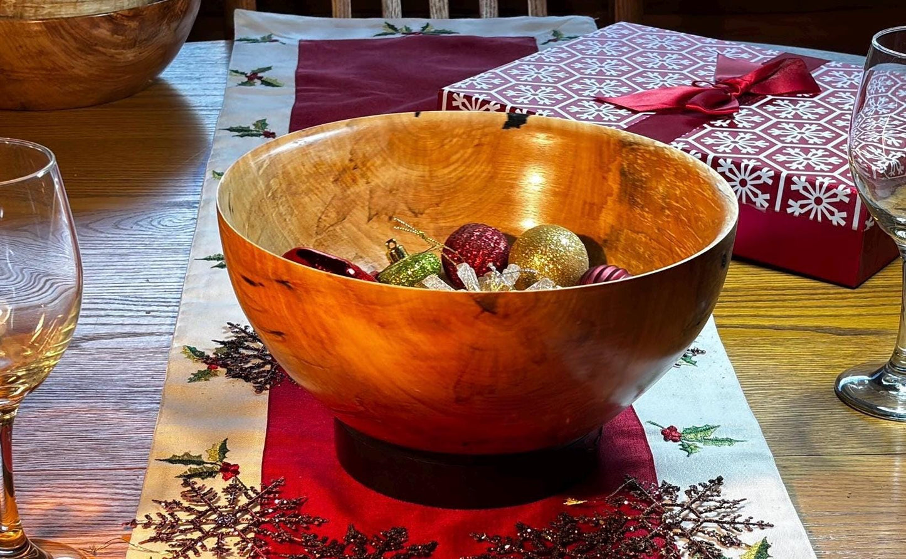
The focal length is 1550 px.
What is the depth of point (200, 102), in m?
1.645
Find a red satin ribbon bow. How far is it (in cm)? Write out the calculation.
Location: (725, 87)
Opposite edges: (598, 100), (810, 74)
Size in pixels = sqrt((810 - 598)^2 + (100 - 74)^2) = 214 px
Actual size: about 19.4 cm
Depth = focal length * actual size / size in pixels = 1550 * 19.4 / 214 = 140.5 cm
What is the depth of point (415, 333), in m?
0.832
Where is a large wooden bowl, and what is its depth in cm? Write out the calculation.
Location: (474, 334)
Opposite edges: (228, 265), (721, 279)
Size in pixels = sqrt((721 - 228)^2 + (279 - 265)^2) = 493 px
Actual size: about 28.2 cm
Depth = focal length * actual size / size in pixels = 1550 * 28.2 / 493 = 88.7 cm
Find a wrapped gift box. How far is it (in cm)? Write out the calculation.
Location: (737, 146)
Opposite edges: (530, 55), (896, 251)
Size in pixels = sqrt((896 - 530)^2 + (251 - 55)^2) = 415 px
Actual size: about 35.6 cm
Depth = focal length * actual size / size in pixels = 1550 * 35.6 / 415 = 133.0 cm
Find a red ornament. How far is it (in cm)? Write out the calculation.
Location: (327, 263)
Opposite edges: (286, 251), (377, 280)
Size in pixels = sqrt((377 - 286)^2 + (280 - 251)^2) = 96 px
Actual size: about 5.9 cm
Depth = focal length * actual size / size in pixels = 1550 * 5.9 / 96 = 95.3 cm
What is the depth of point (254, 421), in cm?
101.6
